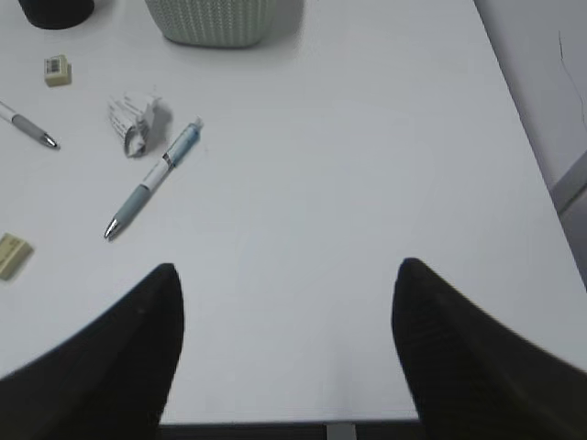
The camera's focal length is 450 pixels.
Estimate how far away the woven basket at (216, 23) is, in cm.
47.8
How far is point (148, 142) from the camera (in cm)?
43.2
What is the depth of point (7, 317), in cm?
33.9
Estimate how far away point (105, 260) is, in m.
0.37
